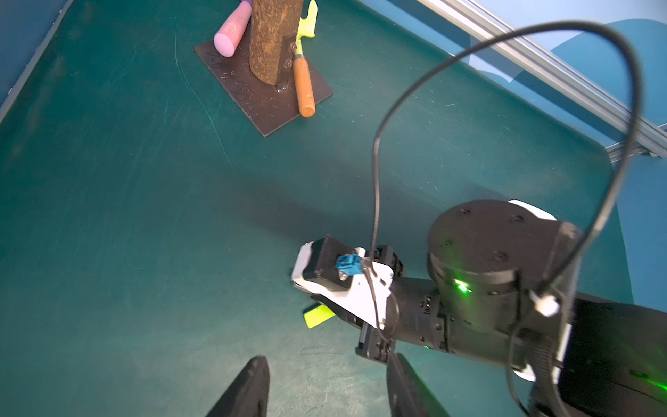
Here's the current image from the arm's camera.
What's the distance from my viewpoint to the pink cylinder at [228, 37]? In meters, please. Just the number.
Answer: 0.291
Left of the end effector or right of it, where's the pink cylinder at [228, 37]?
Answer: left
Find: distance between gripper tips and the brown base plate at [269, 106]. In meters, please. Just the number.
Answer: 0.312
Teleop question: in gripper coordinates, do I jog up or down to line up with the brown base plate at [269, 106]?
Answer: up
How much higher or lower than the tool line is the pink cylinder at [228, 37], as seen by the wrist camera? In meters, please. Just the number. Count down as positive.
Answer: -0.145
